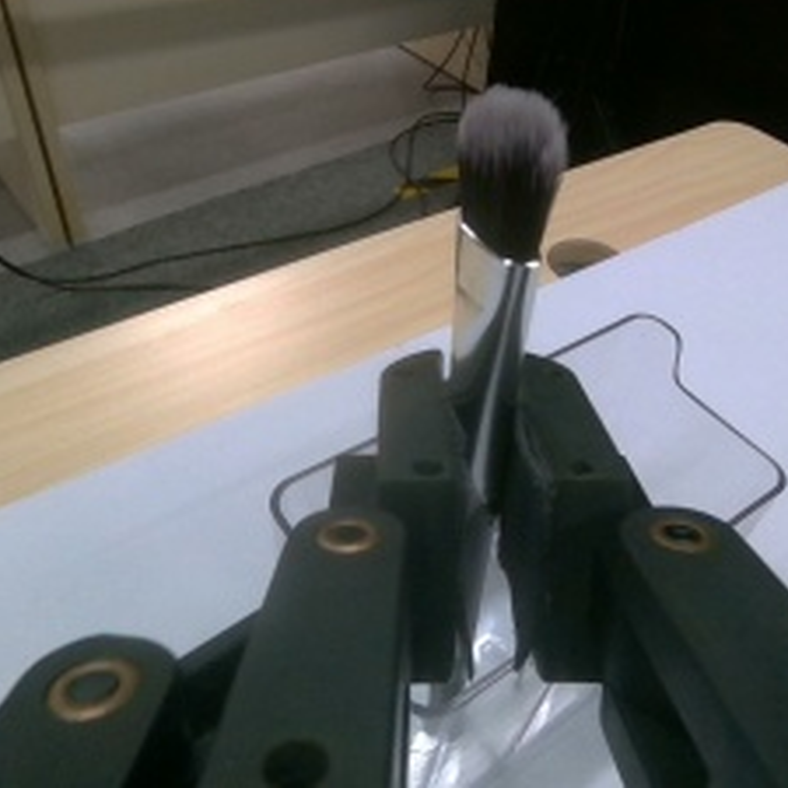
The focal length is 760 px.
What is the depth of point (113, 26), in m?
1.242
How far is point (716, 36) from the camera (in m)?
1.204
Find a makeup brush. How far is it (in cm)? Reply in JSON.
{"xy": [509, 141], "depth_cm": 7.6}
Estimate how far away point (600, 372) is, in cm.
22.1
